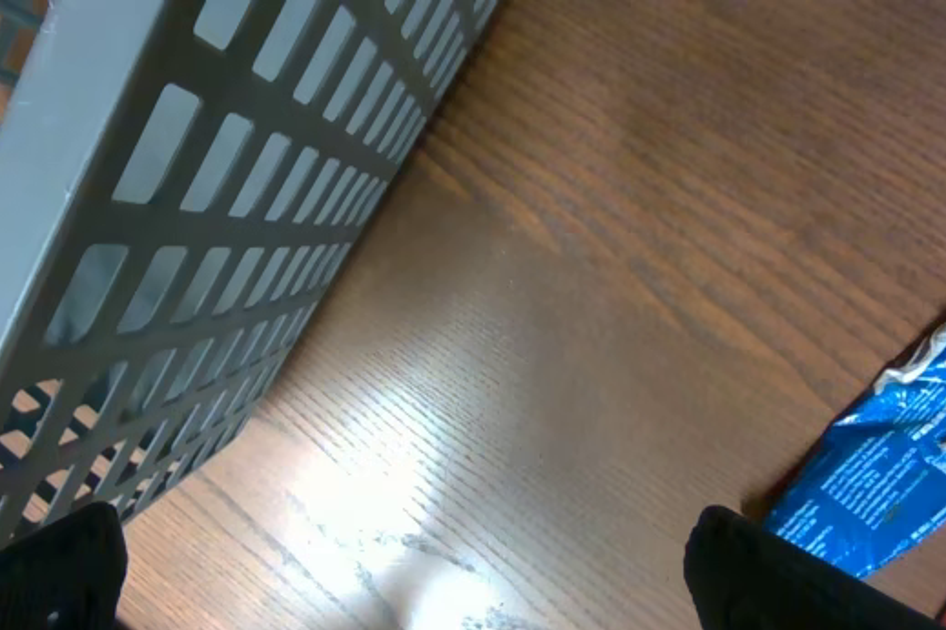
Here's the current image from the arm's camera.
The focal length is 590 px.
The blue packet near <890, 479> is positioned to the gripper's right.
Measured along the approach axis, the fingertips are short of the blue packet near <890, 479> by 6 inches.
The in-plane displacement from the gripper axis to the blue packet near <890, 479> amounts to 9 inches to the right and 4 inches down.
